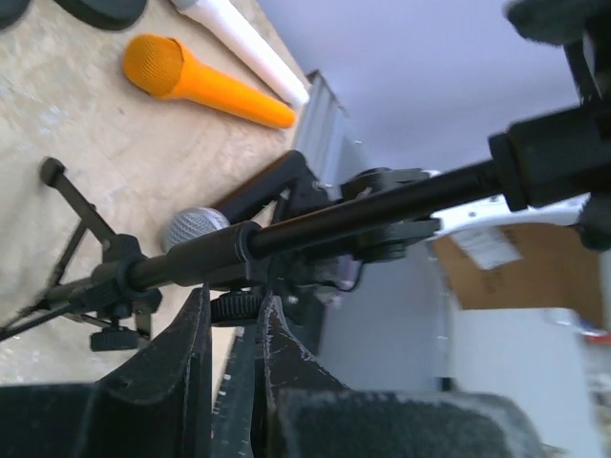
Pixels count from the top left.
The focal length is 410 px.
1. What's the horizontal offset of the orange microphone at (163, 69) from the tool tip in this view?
Estimate: 2.6 in left.
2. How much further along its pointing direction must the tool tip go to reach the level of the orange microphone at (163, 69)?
9.1 in more.
